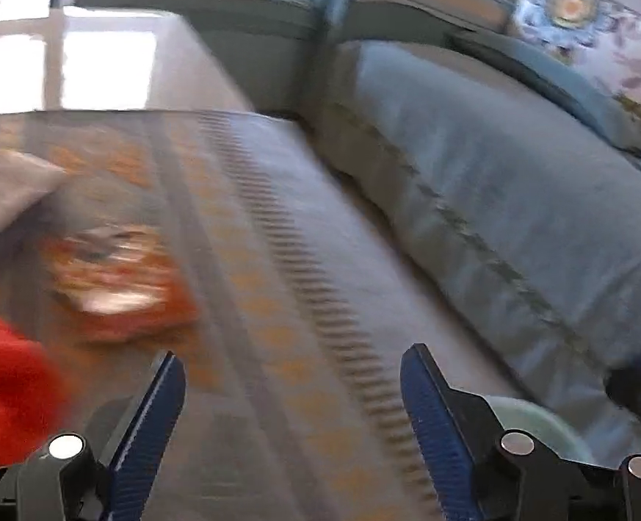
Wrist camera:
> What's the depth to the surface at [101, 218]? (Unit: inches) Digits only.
12.6
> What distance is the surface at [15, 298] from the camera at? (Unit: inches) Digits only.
9.5
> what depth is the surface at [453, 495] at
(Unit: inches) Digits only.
3.0
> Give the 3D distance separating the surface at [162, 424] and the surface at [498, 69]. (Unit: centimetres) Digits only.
131.7
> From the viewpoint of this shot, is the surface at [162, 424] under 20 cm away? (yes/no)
Yes.
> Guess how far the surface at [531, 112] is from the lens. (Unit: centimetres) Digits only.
87.7
